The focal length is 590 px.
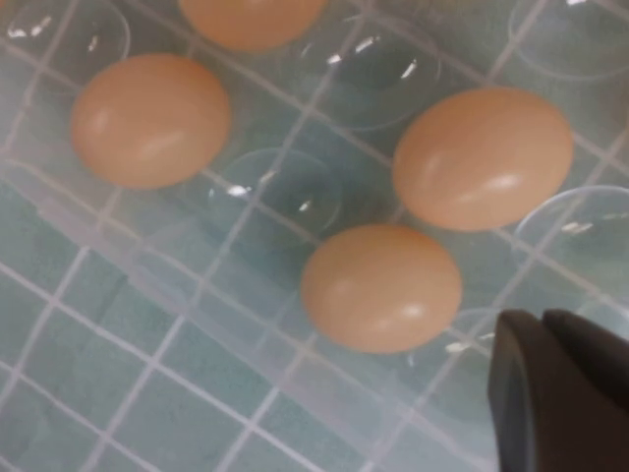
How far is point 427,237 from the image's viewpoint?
193mm

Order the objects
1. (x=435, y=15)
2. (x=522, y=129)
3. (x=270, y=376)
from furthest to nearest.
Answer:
1. (x=270, y=376)
2. (x=435, y=15)
3. (x=522, y=129)

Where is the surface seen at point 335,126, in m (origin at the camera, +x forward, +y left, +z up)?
(0.215, -0.011, 0.042)

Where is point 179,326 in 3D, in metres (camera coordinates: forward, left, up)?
(0.245, 0.052, -0.035)

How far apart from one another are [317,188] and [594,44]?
10.3cm

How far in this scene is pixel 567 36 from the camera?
0.196 metres

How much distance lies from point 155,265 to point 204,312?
0.028 m

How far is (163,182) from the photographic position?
0.666ft

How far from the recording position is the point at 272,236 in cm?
22.9

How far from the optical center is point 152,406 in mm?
255

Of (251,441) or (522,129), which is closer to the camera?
(522,129)

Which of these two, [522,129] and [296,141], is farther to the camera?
[296,141]

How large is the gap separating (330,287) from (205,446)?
0.352 feet

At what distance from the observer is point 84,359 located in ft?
0.844

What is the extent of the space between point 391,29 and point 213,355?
0.469 ft

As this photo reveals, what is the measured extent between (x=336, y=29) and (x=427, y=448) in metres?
0.162

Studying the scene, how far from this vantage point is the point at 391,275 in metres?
0.187

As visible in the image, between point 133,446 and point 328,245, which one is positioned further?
point 133,446

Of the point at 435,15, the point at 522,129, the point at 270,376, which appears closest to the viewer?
the point at 522,129

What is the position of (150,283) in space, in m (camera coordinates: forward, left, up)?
(0.244, 0.064, -0.017)

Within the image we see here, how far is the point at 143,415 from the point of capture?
257 mm

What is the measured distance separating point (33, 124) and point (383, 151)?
140 millimetres

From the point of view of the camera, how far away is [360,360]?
23.3cm
